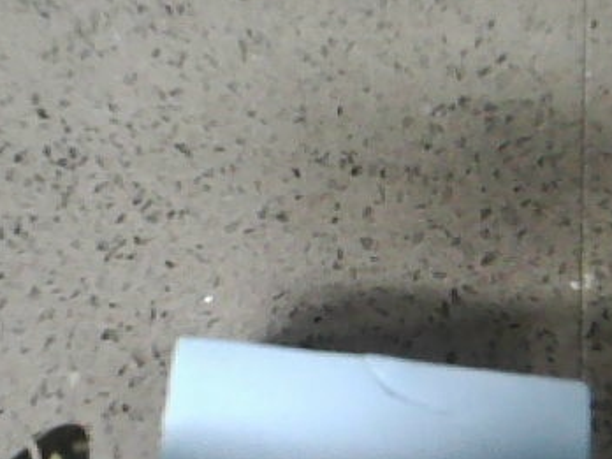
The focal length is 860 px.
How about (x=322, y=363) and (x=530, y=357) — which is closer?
(x=322, y=363)

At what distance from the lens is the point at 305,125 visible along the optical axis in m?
0.189

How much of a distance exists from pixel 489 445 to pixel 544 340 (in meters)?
0.064

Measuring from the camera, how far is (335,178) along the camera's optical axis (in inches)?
7.34

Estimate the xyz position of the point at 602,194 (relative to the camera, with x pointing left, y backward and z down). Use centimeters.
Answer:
(-6.3, -18.1, -0.8)

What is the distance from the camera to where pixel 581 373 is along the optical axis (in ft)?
0.571

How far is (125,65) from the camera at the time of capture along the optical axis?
19.5cm

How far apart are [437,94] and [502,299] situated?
1.85 inches

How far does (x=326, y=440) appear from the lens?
0.392ft

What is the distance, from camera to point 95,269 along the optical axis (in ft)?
0.613

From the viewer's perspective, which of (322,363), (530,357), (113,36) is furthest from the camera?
(113,36)

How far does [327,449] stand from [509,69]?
0.103 metres

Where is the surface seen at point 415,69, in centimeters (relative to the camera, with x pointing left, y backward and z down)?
(-2.4, -18.9, -3.5)

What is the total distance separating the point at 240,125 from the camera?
7.50 inches

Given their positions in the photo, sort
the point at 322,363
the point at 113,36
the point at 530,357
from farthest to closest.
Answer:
the point at 113,36 > the point at 530,357 > the point at 322,363

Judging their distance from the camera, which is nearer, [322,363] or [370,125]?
[322,363]

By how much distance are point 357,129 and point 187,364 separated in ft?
0.267

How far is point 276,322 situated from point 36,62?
0.079 metres

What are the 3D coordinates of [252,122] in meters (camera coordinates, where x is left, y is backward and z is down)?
(0.012, -0.190, -0.023)

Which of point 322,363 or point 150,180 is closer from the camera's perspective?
point 322,363

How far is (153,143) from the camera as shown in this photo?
0.191 m

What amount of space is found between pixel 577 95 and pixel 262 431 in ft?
0.355

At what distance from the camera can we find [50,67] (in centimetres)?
19.7
